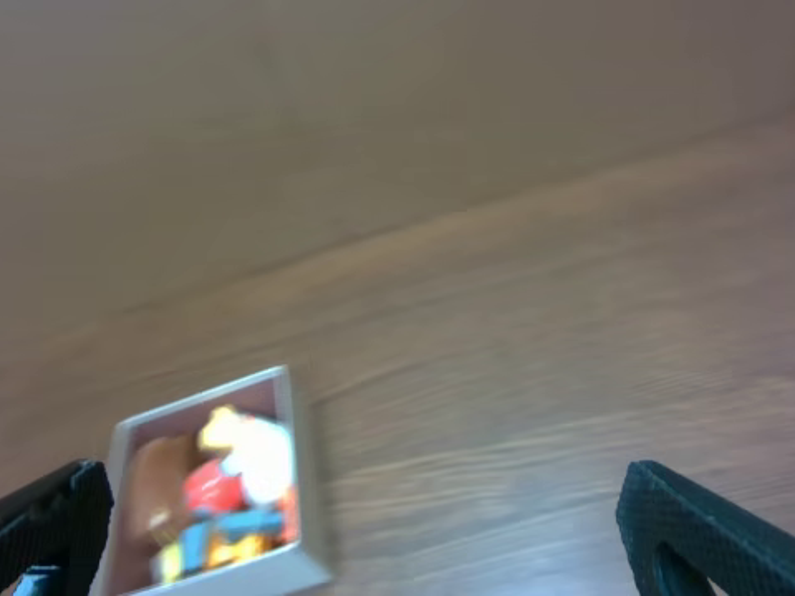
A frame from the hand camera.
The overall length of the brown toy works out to 0.10 metres.
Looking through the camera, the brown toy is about 0.55 metres away.
